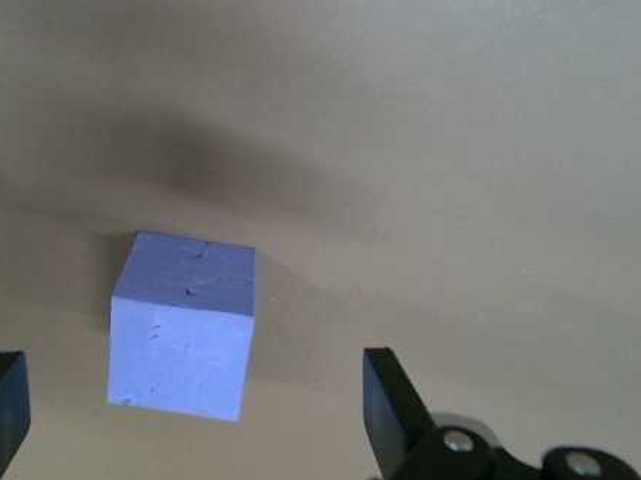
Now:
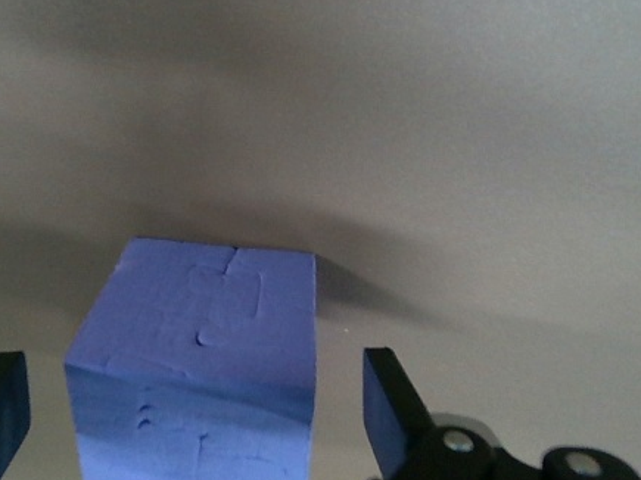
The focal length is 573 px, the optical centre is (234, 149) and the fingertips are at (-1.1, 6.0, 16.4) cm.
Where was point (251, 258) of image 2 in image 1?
[217, 248]
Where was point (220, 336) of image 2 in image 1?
[201, 289]
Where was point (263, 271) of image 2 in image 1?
[225, 257]
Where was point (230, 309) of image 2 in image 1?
[206, 276]
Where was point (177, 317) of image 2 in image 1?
[175, 278]
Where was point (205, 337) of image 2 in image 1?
[192, 290]
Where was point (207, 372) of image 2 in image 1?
[194, 307]
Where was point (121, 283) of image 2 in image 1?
[138, 257]
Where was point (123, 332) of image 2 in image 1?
[144, 284]
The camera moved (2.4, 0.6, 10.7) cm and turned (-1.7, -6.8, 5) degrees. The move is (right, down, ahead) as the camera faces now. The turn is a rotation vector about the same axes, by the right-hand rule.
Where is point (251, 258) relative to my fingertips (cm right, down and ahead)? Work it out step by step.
In image 1: (217, 248)
Lens distortion: small
Without the rotation = (217, 248) rotated by (1.7, 6.8, -5) degrees = (293, 229)
Disparity in x = 293 − 251 = 42 px
Pixels from centre = 293 − 234 = 59 px
Depth = (focal length × move right − pixels from centre × move ahead) ÷ disparity = (573 × 2.4 − 59 × 10.7) ÷ 42 = (1375.2 − 631.3) ÷ 42 = 743.9 ÷ 42 = 17.7 cm
Right of the camera = (x − centre x) × depth ÷ focal length = (251 − 234) × 17.7 ÷ 573 = 0.5 cm
Down from the camera = (y − centre y) × depth ÷ focal length = (258 − 149) × 17.7 ÷ 573 = 3.4 cm
Offset = (right, down, depth) − fingertips = (0.5, 3.4, 17.7) − (-1.1, 6.0, 16.4) = (1.6, -2.6, 1.3) cm
Between the fingers? no
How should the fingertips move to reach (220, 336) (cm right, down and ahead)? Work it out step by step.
In image 1: (201, 289)
Lens distortion: small
Without the rotation = (201, 289) rotated by (1.7, 6.8, -5) degrees = (281, 271)
Disparity in y = 271 − 336 = -65 px
Pixels from centre = 271 − 149 = 122 px
Depth = (focal length × move down − pixels from centre × move ahead) ÷ disparity = (573 × 0.6 − 122 × 10.7) ÷ (-65) = (343.8 − 1305.4) ÷ (-65) = -961.6 ÷ (-65) = 14.8 cm
Right of the camera = (x − centre x) × depth ÷ focal length = (220 − 234) × 14.8 ÷ 573 = -0.4 cm
Down from the camera = (y − centre y) × depth ÷ focal length = (336 − 149) × 14.8 ÷ 573 = 4.8 cm
Offset = (right, down, depth) − fingertips = (-0.4, 4.8, 14.8) − (-1.1, 6.0, 16.4) = (0.7, -1.2, -1.6) cm
Between the fingers? maybe
